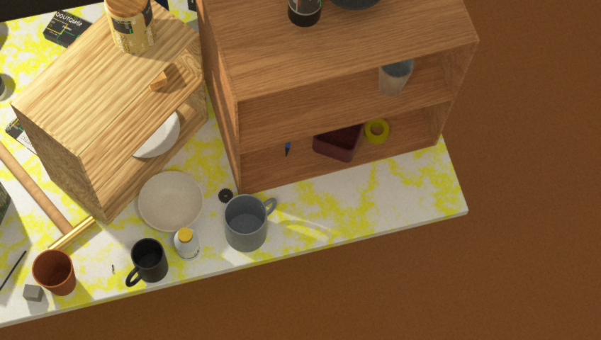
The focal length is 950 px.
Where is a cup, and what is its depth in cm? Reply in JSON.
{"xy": [54, 272], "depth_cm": 197.3}
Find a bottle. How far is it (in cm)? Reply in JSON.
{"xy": [187, 244], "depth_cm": 192.8}
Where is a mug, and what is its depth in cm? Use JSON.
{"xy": [147, 258], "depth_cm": 199.8}
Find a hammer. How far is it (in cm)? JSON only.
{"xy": [47, 205], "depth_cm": 201.4}
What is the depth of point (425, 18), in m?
1.722
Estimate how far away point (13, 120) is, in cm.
210.1
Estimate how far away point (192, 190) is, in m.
2.046
